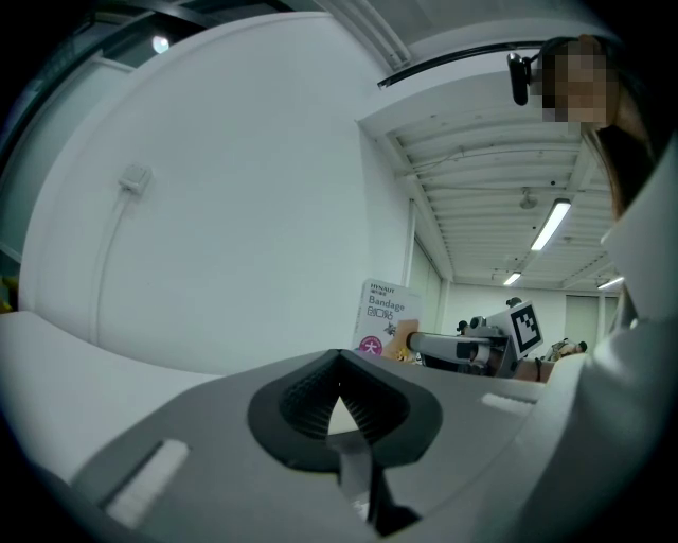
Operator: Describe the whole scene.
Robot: A wide fisheye view shows a gripper at the bottom, in front of a white wall in a bright indoor room with ceiling lights. Beyond the gripper there is a white box labelled Bandage and a device with a black-and-white square marker on it. Part of a person with a blurred face is visible at the upper right.
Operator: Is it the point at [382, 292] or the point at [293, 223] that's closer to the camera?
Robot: the point at [382, 292]
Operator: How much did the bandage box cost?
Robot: The photo doesn't show its price, so I can't tell.
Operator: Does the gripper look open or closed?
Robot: It looks closed or nearly closed.
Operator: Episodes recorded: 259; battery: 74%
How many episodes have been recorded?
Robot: 259 episodes
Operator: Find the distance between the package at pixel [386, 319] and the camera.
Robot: 19.5 cm
